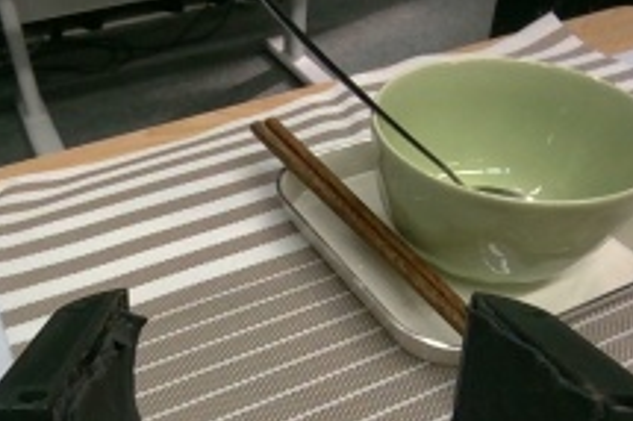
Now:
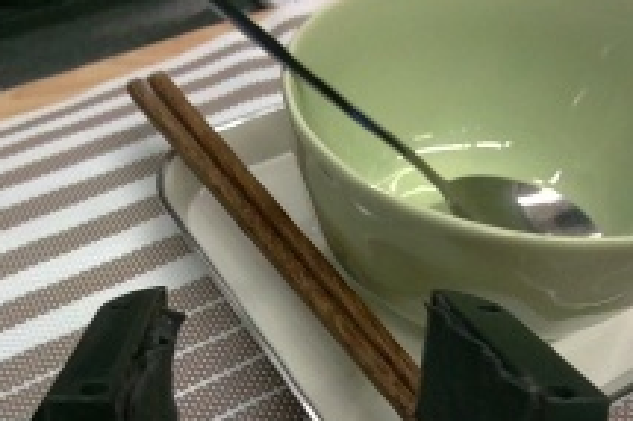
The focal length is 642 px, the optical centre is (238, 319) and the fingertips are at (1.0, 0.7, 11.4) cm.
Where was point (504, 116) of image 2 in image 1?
[505, 151]
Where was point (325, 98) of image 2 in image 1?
[398, 133]
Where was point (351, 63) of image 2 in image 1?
[413, 114]
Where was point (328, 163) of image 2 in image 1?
[404, 164]
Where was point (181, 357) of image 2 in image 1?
[286, 295]
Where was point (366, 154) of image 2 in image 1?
[426, 167]
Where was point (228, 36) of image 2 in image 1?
[305, 99]
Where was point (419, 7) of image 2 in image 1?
[454, 81]
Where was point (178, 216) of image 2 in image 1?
[293, 206]
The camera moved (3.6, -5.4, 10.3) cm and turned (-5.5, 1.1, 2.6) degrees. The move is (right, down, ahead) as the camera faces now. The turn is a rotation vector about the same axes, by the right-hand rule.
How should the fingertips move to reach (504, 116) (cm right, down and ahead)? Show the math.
Same point in image 1: (505, 151)
Lens distortion: small
Corrected for the turn = (505, 151) rotated by (5.5, -1.1, -2.6) degrees = (489, 73)
Shift in y = 73 - 116 = -43 px
Pixels from centre = 73 - 319 = -246 px
Depth = (focal length * move down - pixels from centre * move ahead) / shift = (642 * (-5.4) - (-246) * 10.3) / (-43) = (-3466.8 - (-2533.8)) / (-43) = -933 / (-43) = 21.7 cm
Right of the camera = (x - centre x) * depth / focal length = (504 - 238) * 21.7 / 642 = 9.0 cm
Down from the camera = (y - centre y) * depth / focal length = (116 - 319) * 21.7 / 642 = -6.9 cm
From the fingertips = (right, down, depth) - fingertips = (9.0, -6.9, 21.7) - (1.0, 0.7, 11.4) = (8.0, -7.6, 10.3) cm
Is that point where the fingertips would close? no
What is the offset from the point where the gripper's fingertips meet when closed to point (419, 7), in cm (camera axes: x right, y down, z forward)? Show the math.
Same point in image 1: (454, 81)
Lens distortion: small, but the shift is too small to rely on once the turn is undone
Depth by eye: about 19.6 cm
Right of the camera = (x - centre x) * depth / focal length = (419 - 238) * 19.6 / 642 = 5.5 cm
Down from the camera = (y - centre y) * depth / focal length = (7 - 319) * 19.6 / 642 = -9.5 cm
From the fingertips = (right, down, depth) - fingertips = (5.5, -9.5, 19.6) - (1.0, 0.7, 11.4) = (4.5, -10.2, 8.2) cm
Is that point where the fingertips would close? no
